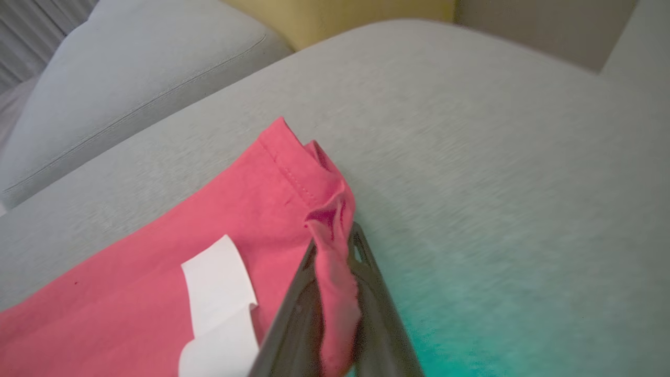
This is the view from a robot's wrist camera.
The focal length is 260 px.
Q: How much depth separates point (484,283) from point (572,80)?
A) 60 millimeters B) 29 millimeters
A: A)
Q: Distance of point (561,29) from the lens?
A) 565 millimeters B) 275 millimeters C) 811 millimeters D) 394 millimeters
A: D)
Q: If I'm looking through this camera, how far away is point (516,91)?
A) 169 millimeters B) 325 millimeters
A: A)
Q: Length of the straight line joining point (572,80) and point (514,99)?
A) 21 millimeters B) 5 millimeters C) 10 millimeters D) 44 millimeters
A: D)
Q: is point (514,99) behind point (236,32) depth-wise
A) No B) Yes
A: A)
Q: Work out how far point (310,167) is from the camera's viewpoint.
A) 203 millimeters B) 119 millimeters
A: B)
